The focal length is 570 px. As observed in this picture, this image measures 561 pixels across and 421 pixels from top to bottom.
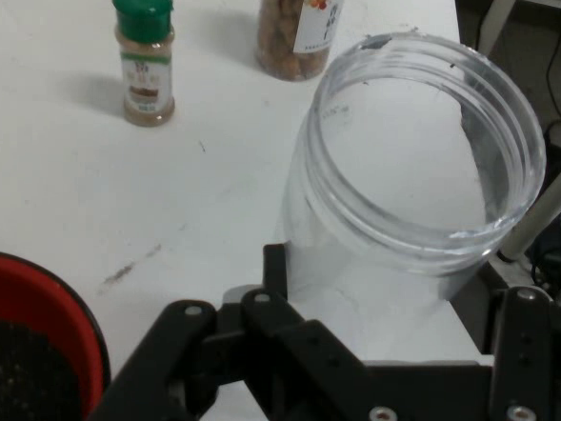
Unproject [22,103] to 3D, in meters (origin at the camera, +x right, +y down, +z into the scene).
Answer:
(-0.187, -0.078, 0.420)

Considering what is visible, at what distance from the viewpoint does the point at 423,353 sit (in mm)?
350

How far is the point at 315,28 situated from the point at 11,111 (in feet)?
0.750

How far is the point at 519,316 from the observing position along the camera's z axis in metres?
0.131

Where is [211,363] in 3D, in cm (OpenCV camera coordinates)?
(-1.6, 3.7, 13.8)

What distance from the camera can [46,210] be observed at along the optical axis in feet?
1.221

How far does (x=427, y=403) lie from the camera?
10.8cm

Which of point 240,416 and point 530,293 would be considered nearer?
point 530,293

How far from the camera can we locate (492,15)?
1.245 meters

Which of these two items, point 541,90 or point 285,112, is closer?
point 285,112

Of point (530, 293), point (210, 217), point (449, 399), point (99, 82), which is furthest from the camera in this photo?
point (99, 82)

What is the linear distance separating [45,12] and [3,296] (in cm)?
28.3

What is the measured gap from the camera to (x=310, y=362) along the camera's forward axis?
0.359 ft

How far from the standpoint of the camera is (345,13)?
1.753 ft

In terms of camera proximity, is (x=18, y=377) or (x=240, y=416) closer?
(x=18, y=377)

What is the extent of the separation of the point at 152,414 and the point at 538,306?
0.089m

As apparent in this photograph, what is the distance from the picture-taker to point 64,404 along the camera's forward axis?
282mm

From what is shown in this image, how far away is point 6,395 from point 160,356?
194mm

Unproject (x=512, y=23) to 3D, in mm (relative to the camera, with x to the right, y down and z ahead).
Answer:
(594, -480, 1489)

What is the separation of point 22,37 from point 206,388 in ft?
1.344

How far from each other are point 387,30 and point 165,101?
0.765 feet

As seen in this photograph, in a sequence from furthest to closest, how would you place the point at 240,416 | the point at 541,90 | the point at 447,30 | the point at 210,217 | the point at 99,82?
the point at 541,90 > the point at 447,30 > the point at 99,82 > the point at 210,217 > the point at 240,416

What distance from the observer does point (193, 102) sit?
0.444 meters
